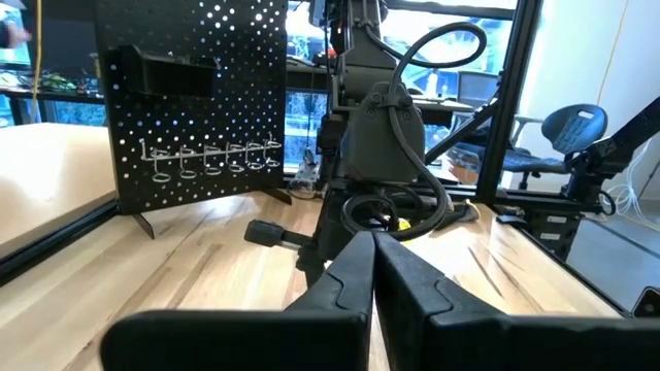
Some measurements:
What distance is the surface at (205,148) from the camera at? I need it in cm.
55.4 cm

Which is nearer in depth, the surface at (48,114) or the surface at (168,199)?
the surface at (168,199)

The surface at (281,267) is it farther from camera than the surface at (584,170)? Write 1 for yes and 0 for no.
0

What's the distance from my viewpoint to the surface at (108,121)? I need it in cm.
46.1 cm

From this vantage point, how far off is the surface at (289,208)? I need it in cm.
65.0 cm

